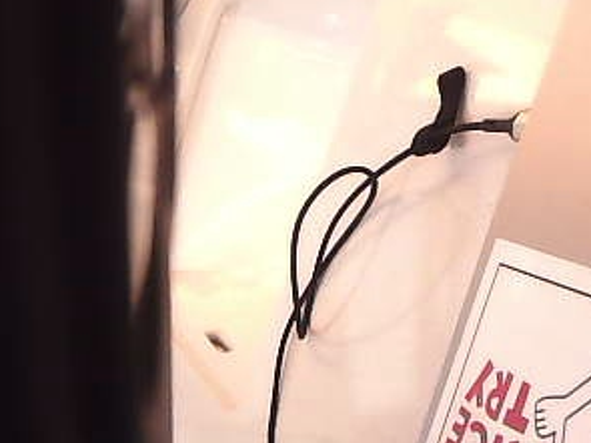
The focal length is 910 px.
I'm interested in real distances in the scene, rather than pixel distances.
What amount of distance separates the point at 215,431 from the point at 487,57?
0.319 metres

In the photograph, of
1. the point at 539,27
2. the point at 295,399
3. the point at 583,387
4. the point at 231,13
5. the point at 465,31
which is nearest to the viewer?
the point at 583,387

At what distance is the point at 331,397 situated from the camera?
0.481 meters

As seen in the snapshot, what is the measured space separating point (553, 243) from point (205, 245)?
18.39 inches

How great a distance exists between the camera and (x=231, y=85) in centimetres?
82.4

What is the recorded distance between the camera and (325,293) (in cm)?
51.9

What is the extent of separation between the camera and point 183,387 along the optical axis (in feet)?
2.338

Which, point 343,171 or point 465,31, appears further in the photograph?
point 343,171

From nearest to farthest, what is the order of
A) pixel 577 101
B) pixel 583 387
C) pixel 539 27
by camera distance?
pixel 583 387, pixel 577 101, pixel 539 27

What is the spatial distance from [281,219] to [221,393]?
0.127m

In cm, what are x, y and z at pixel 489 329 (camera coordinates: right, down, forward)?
(7.0, 3.9, 34.2)

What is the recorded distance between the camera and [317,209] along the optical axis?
1.848 feet

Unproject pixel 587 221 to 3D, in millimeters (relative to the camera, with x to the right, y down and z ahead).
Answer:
(95, 0, 311)

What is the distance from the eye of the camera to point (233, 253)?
2.265 ft

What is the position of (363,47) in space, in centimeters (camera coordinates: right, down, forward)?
(4.2, -10.9, 57.3)

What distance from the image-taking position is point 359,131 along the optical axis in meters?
0.544

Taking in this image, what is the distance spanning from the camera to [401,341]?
0.432 meters

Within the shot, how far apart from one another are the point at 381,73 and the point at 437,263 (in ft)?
0.508

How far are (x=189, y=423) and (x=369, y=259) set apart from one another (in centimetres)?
25.8

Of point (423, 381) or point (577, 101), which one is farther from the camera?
point (423, 381)

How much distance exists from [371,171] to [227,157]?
287 millimetres

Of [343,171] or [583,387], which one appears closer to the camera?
[583,387]

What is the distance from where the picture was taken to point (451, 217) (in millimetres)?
425
